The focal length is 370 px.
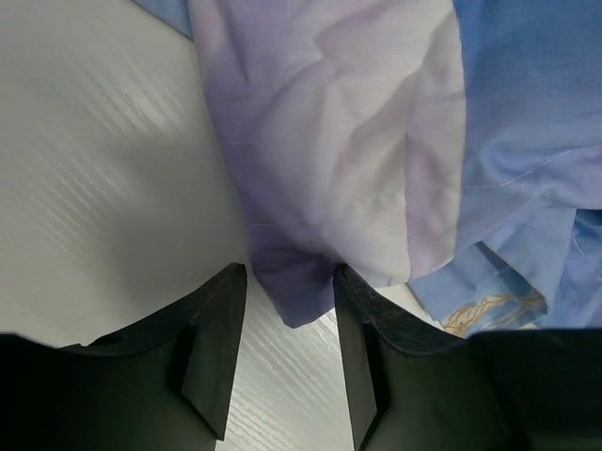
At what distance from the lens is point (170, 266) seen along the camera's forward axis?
0.459 ft

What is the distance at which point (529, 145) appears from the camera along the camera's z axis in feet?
0.356

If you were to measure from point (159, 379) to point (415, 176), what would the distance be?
3.78 inches

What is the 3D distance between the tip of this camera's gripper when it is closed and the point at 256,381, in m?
0.053

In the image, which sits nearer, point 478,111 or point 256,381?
point 478,111

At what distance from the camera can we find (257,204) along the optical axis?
5.13 inches

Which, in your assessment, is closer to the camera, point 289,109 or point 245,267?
point 289,109

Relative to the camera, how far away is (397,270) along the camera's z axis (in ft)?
0.477

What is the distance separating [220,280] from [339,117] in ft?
0.218

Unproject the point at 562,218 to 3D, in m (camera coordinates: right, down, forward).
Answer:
(0.108, -0.005, 0.152)

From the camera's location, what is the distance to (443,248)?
0.137 meters

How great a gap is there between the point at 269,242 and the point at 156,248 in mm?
42

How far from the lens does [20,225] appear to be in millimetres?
123

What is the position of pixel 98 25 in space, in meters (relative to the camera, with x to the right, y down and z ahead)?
(-0.067, -0.067, 0.118)

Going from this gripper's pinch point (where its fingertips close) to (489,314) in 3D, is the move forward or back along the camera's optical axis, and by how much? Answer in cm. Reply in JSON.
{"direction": "forward", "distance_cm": 4.0}

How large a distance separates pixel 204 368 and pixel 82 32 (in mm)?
112

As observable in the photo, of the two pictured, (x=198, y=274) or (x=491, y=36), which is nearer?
(x=491, y=36)

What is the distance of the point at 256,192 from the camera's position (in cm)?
12.9

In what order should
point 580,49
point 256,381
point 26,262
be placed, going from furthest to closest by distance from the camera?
point 256,381
point 26,262
point 580,49

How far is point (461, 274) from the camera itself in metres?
0.176

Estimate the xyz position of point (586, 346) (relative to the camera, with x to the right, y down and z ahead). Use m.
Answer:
(0.026, 0.011, 0.034)

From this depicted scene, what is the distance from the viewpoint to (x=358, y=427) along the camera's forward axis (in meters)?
0.099

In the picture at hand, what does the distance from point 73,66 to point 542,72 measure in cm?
14.5

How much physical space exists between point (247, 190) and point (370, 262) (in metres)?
0.054

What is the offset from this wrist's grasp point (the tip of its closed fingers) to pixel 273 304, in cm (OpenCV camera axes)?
(-0.7, 1.5, 0.5)

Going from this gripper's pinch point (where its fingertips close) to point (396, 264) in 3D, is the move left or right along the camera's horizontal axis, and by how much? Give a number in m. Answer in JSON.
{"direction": "right", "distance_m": 0.042}

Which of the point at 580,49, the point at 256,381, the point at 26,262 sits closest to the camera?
the point at 580,49
